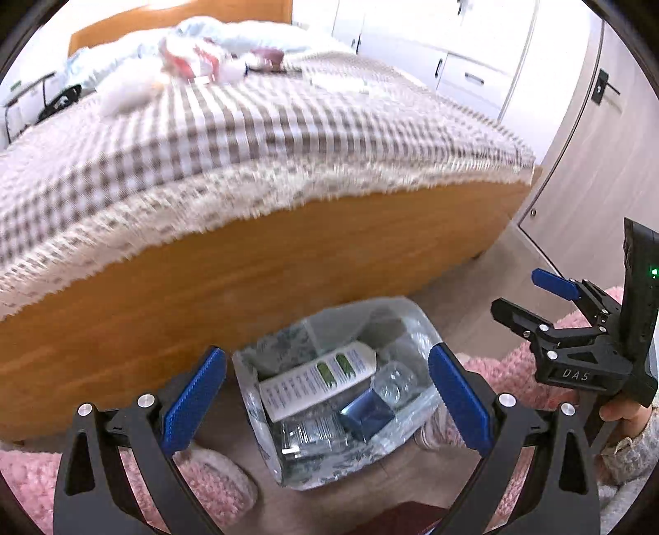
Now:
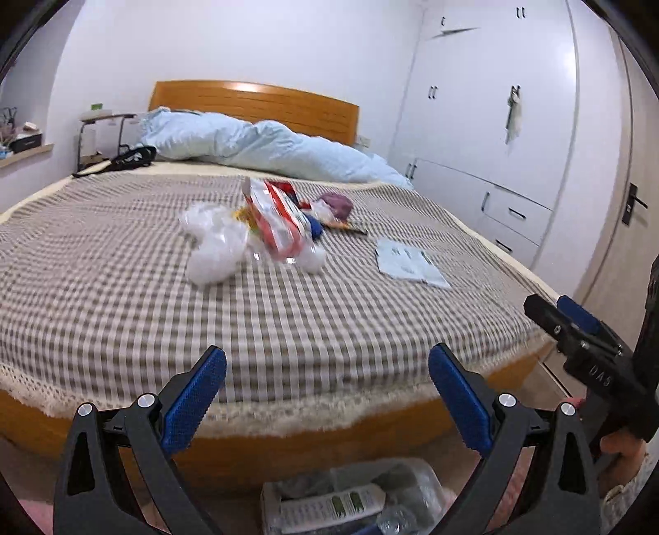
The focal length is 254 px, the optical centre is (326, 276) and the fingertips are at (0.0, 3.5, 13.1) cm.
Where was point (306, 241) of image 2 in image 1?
[227, 67]
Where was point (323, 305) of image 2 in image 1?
[243, 95]
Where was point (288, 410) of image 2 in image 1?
[201, 188]
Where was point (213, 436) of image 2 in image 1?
[122, 254]
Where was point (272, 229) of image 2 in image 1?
[189, 65]
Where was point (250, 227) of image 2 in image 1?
[170, 75]
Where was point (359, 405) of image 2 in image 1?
[295, 176]
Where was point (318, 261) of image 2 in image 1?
[239, 73]
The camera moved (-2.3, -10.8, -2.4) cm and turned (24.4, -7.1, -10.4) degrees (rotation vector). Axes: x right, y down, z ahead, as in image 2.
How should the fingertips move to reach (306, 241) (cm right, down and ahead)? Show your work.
Match in image 1: (227, 67)
Lens distortion: too large to triangulate
Depth ≈ 33.4 cm
Right of the camera = (x - centre x) · depth / focal length = (306 - 326) · 33.4 / 254 = -2.6 cm
Down from the camera = (y - centre y) · depth / focal length = (241 - 276) · 33.4 / 254 = -4.6 cm
Offset = (right, down, depth) - fingertips = (-2.6, -4.6, 33.4) - (0.0, 3.5, 13.1) = (-2.6, -8.1, 20.3) cm
Between the fingers? no
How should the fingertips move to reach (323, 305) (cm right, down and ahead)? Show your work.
Match in image 1: (243, 95)
Lens distortion: too large to triangulate
Depth ≈ 24.8 cm
Right of the camera = (x - centre x) · depth / focal length = (323 - 326) · 24.8 / 254 = -0.3 cm
Down from the camera = (y - centre y) · depth / focal length = (305 - 276) · 24.8 / 254 = 2.8 cm
Offset = (right, down, depth) - fingertips = (-0.3, 2.8, 24.8) - (0.0, 3.5, 13.1) = (-0.3, -0.7, 11.7) cm
Between the fingers? no
